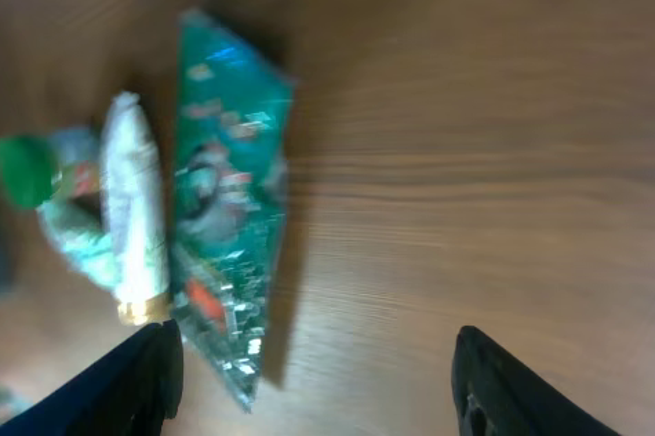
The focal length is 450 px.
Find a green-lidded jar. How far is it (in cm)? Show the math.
Pixel: (47, 169)
Opposite edges: (43, 137), (52, 197)
Apparent span = √((52 - 43)² + (197 - 137)²) = 61 px
Actual span ≈ 5.5 cm
Distance = focal length × actual span / apparent span = 450 × 5.5 / 61 = 40.6 cm
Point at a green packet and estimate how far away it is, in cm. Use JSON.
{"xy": [236, 93], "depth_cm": 26.7}
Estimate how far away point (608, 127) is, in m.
0.20
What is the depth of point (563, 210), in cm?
22.0
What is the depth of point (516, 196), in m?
0.23
